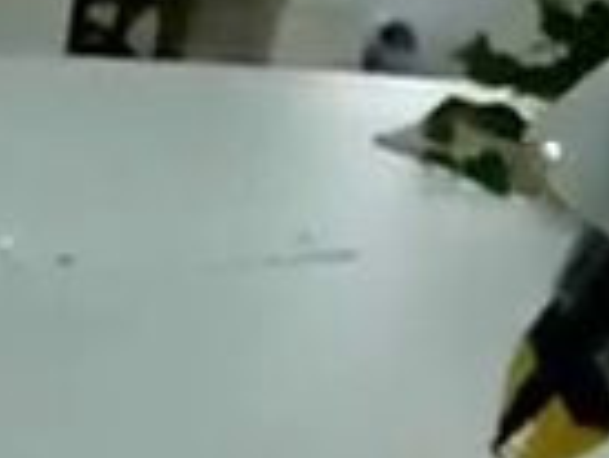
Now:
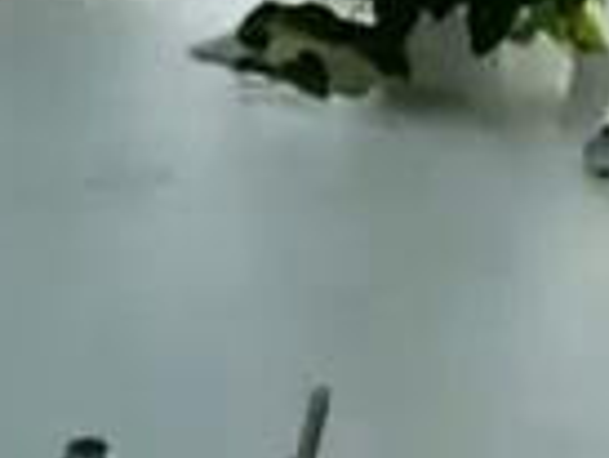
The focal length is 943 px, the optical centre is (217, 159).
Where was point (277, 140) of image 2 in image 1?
[457, 233]
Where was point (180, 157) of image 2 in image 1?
[360, 240]
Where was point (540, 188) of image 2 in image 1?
out of view
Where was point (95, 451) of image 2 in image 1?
out of view
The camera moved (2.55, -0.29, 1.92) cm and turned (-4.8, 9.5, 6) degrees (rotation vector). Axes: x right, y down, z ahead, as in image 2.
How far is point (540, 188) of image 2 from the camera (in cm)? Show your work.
Same point in image 1: out of view, so can't triangulate
Estimated depth ≈ 88.5 cm
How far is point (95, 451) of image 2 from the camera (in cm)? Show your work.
Same point in image 1: out of view, so can't triangulate
Estimated depth ≈ 34.5 cm
